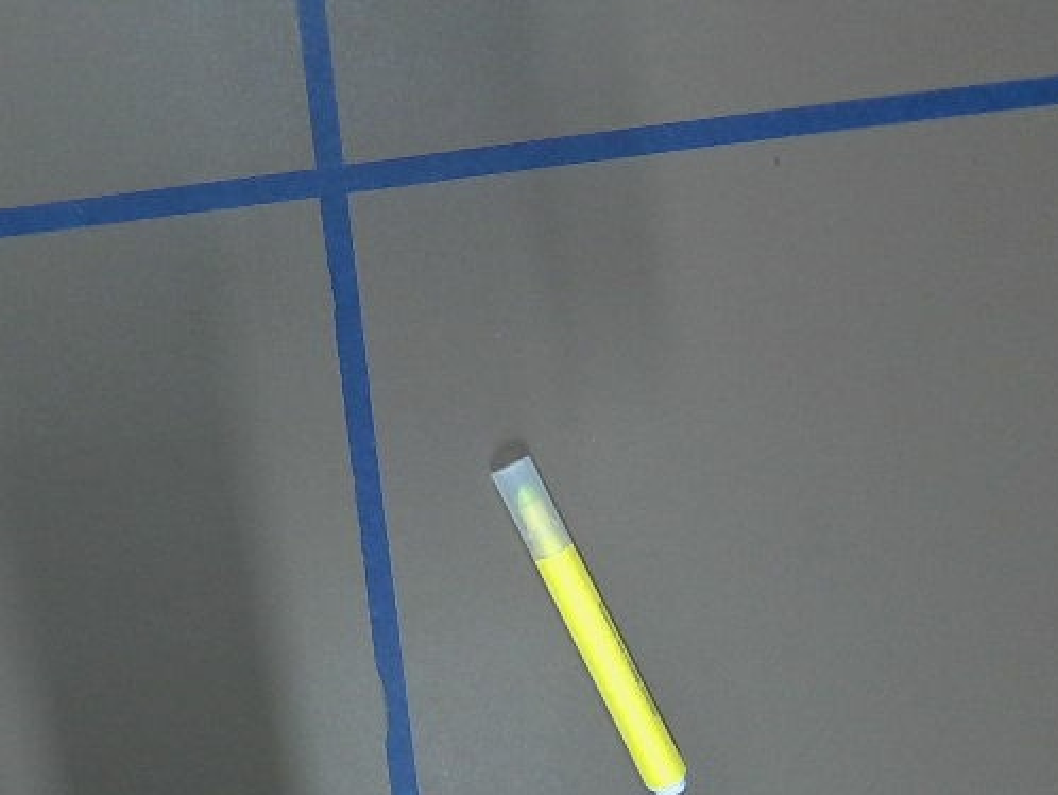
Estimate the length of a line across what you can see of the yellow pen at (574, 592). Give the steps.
Real span ≈ 13.7 cm
Edge pixels: (510, 463), (675, 794)
Span in pixels = √((675 − 510)² + (794 − 463)²) = 370 px
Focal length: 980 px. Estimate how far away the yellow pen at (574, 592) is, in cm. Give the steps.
Distance from the camera = focal length × real span ÷ span in pixels = 980 × 13.7 ÷ 370 = 36.3 cm
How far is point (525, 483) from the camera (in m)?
0.361
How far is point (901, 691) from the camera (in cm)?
36.6
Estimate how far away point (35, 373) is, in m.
0.361
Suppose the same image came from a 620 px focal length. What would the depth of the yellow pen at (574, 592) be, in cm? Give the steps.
Distance from the camera = focal length × real span ÷ span in pixels = 620 × 13.7 ÷ 370 = 23.0 cm
